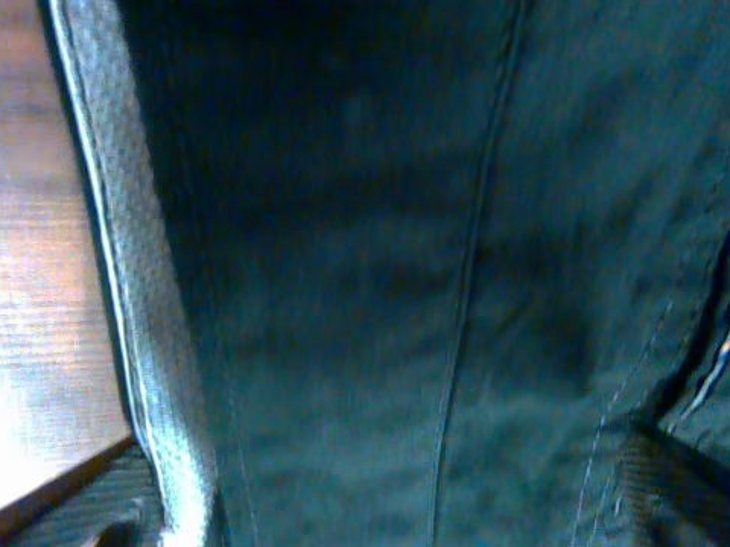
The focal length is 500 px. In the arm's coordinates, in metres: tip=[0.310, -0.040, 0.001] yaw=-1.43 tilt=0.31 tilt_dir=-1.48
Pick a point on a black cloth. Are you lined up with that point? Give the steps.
Black cloth: pixel (412, 228)
Where the gripper would land: (388, 438)
Offset right in the image: about 0.005 m
Offset up in the image: about 0.043 m
Image right, in the arm's axes = (cos(yaw), sin(yaw)) = (cos(-1.43), sin(-1.43)) = (0.140, -0.990)
Image up, in the arm's axes = (-sin(yaw), cos(yaw)) = (0.990, 0.140)
Move = offset right * image right + offset up * image up = 0.005 * (0.140, -0.990) + 0.043 * (0.990, 0.140) = (0.043, 0.001) m
New position = tip + move = (0.310, -0.040) + (0.043, 0.001) = (0.353, -0.039) m
Distance to move = sqrt(0.043^2 + 0.001^2) = 0.043 m
Lined up (within 0.02 m)? 0.043 >= 0.02, so no
